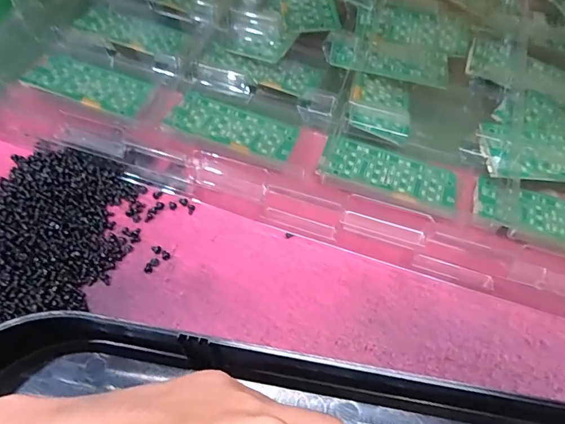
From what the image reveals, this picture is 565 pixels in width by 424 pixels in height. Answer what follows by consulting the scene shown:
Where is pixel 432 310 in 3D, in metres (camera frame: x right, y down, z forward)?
(0.090, 0.060, 0.276)

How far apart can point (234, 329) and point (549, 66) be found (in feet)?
1.109

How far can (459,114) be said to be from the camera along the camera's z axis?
13.75 inches

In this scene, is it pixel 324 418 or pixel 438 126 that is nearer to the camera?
pixel 324 418

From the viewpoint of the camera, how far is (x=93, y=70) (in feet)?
1.148

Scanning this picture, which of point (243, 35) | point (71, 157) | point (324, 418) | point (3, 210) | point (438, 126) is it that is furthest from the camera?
point (243, 35)

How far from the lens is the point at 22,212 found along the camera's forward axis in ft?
0.912

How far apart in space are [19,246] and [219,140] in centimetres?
14.1

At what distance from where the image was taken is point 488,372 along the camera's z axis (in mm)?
260

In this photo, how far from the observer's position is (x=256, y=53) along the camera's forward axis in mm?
364

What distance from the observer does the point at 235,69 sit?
0.355m

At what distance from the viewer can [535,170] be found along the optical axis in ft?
1.022

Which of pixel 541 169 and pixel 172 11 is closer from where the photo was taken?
pixel 541 169

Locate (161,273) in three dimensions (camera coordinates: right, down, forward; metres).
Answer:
(-0.075, 0.038, 0.279)

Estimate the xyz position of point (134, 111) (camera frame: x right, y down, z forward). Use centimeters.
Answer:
(-10.7, -7.2, 32.4)

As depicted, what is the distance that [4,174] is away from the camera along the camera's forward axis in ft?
0.999

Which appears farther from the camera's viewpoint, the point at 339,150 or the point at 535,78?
the point at 535,78

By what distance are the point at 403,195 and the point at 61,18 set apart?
305 mm

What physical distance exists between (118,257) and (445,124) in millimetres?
253

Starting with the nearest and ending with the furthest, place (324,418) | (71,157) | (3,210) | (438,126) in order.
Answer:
1. (324,418)
2. (3,210)
3. (71,157)
4. (438,126)

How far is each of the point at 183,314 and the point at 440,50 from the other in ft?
0.975

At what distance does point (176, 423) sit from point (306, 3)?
1.185 feet

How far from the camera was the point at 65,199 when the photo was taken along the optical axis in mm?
289
